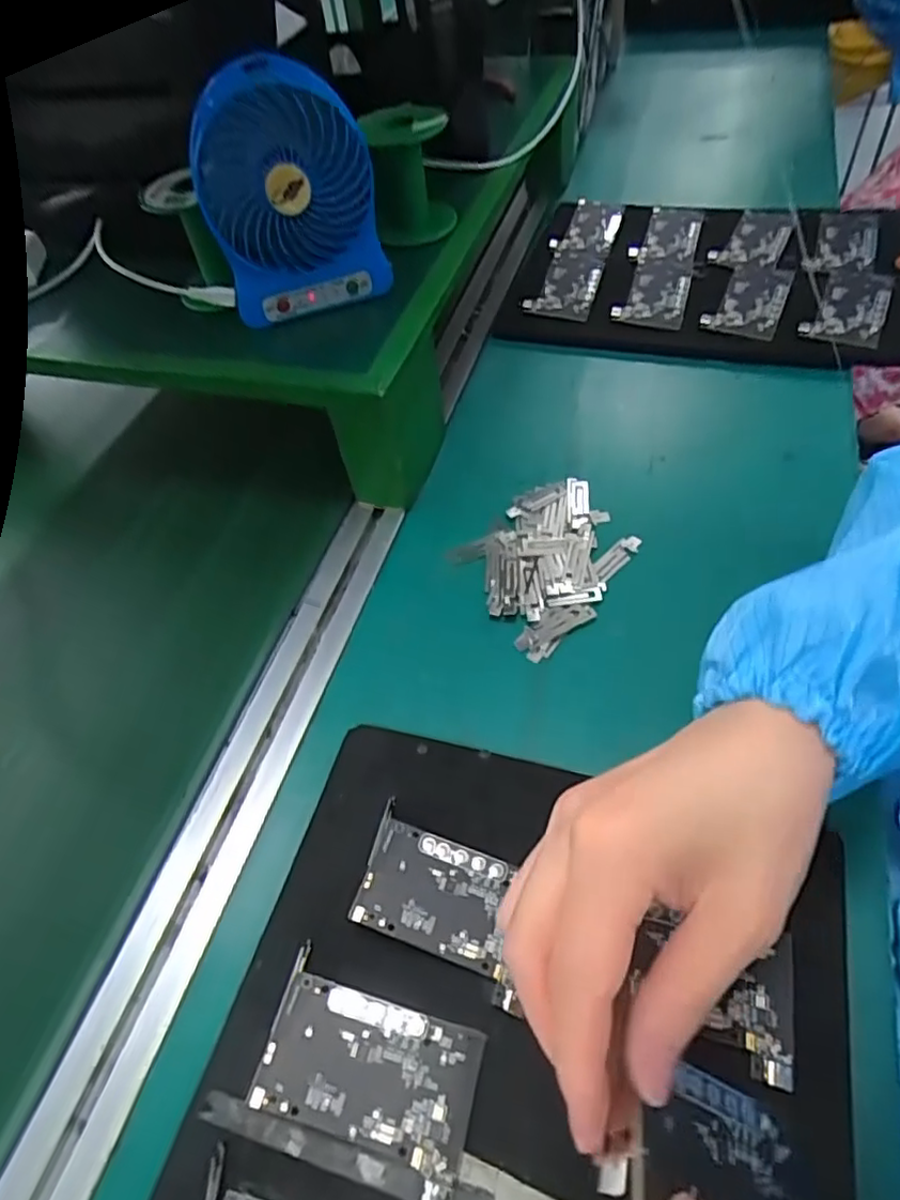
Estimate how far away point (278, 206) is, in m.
0.40
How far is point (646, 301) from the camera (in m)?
0.60
